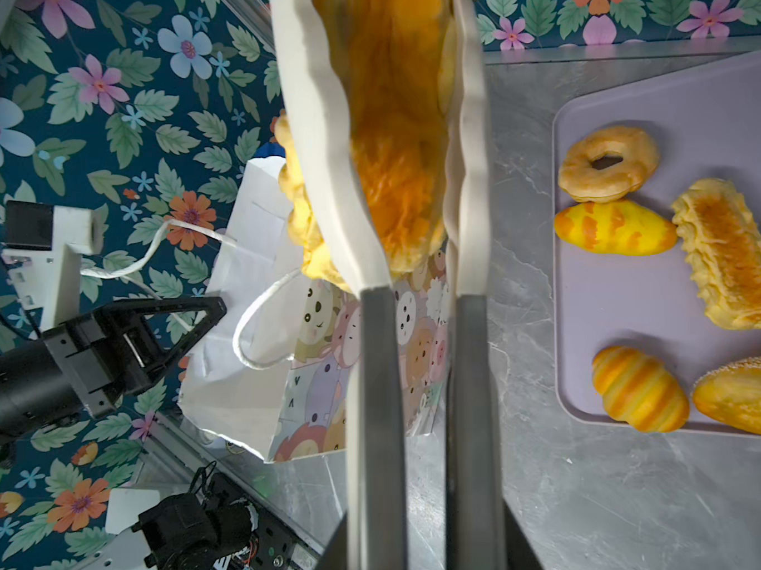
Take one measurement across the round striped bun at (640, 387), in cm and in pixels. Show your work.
Real size: about 6.3 cm
Edge pixels: (625, 421), (654, 358)
Size in the image = sqrt((654 - 625)^2 + (421 - 358)^2) = 69 px
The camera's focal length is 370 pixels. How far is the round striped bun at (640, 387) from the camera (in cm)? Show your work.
Distance = focal length * real size / size in the image = 370 * 6.3 / 69 = 33.8 cm
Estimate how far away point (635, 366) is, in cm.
36.0
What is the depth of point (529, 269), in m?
0.479
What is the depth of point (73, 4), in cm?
52.1
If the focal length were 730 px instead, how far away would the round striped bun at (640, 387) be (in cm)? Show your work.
Distance = focal length * real size / size in the image = 730 * 6.3 / 69 = 66.7 cm
